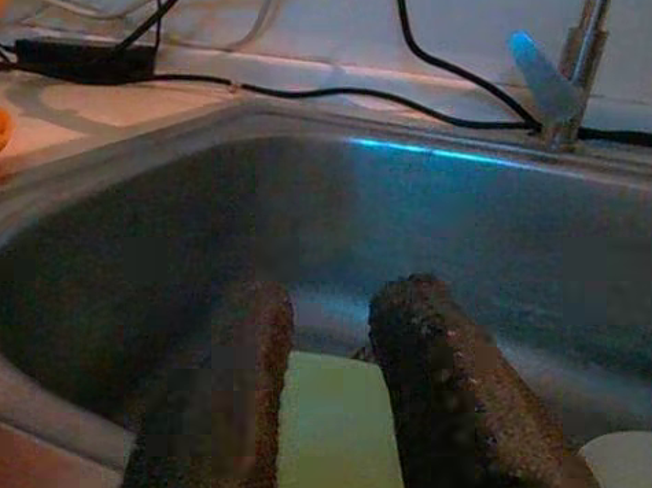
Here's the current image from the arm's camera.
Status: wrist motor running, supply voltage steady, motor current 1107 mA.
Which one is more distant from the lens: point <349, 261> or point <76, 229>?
In terms of distance to the camera, between point <349, 261> and point <76, 229> the larger belongs to point <349, 261>.
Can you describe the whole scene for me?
Two dark, rough-textured gripper fingers reach into a metal sink, with a flat pale green object between them. Black cables lie across the light counter behind it, near a faucet at the upper right. A bluish light reflects off the far side of the sink.
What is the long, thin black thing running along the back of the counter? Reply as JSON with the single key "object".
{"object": "cable"}
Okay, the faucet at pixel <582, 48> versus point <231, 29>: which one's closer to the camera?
Between point <231, 29> and the faucet at pixel <582, 48>, the nearer to the camera turns out to be the faucet at pixel <582, 48>.
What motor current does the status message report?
The reported motor current is 1107 mA.
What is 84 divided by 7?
12
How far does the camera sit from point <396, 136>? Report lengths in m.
Along the camera's viewing axis, point <396, 136> is 0.440 meters out.
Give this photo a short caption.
Gripper reaching into a metal sink
